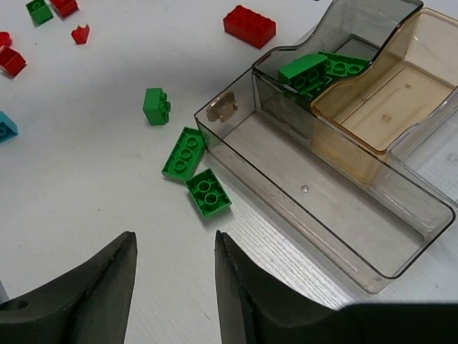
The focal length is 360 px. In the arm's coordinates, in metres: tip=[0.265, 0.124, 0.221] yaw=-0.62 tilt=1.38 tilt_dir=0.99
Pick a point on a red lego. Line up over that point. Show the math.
Red lego: pixel (247, 24)
Spot straight below the gripper: (229, 323)
Gap right in the image ≈ 0.041 m
Gap up in the image ≈ 0.356 m
Image right, in the arm's axes = (cos(yaw), sin(yaw)) = (cos(-0.62), sin(-0.62)) = (0.814, -0.581)
Image up, in the arm's axes = (-sin(yaw), cos(yaw)) = (0.581, 0.814)
Move = gap right * image right + gap up * image up = 0.041 * (0.814, -0.581) + 0.356 * (0.581, 0.814) = (0.240, 0.266) m
New position = tip + move = (0.265, 0.124) + (0.240, 0.266) = (0.505, 0.390) m
Distance to move = sqrt(0.240^2 + 0.266^2) = 0.358 m
Lined up before the move (within 0.02 m)? 0.358 >= 0.02, so no
